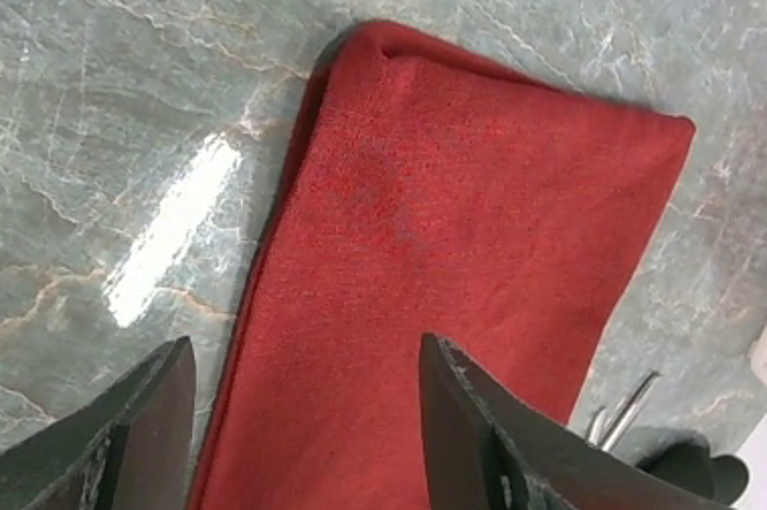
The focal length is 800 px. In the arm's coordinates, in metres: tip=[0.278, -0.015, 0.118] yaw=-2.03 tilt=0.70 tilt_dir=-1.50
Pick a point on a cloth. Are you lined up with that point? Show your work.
Cloth: pixel (470, 203)
Where the gripper would land, going straight down: (76, 154)
Offset right in the image ≈ 0.160 m
Offset up in the image ≈ -0.065 m
Image right, in the arm's axes = (cos(yaw), sin(yaw)) = (cos(-2.03), sin(-2.03)) = (-0.443, -0.896)
Image up, in the arm's axes = (-sin(yaw), cos(yaw)) = (0.896, -0.443)
Move = offset right * image right + offset up * image up = 0.160 * (-0.443, -0.896) + (-0.065) * (0.896, -0.443) = (-0.129, -0.115) m
Target = tip + move = (0.278, -0.015) + (-0.129, -0.115) = (0.149, -0.130) m
Length of the move = sqrt((-0.129)^2 + (-0.115)^2) = 0.173 m
Lined up (within 0.02 m)? 0.173 >= 0.02, so no
